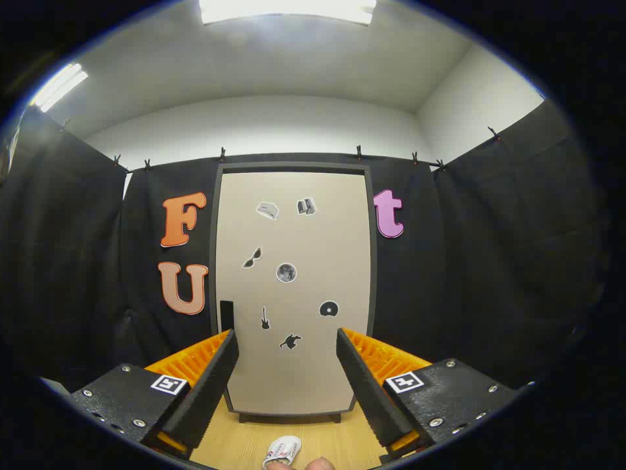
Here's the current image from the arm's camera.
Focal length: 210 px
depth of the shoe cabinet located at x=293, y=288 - 0.422 meters.
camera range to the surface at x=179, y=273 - 0.866 meters.
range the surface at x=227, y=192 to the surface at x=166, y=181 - 0.861 meters.
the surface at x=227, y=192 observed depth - 0.450 meters.
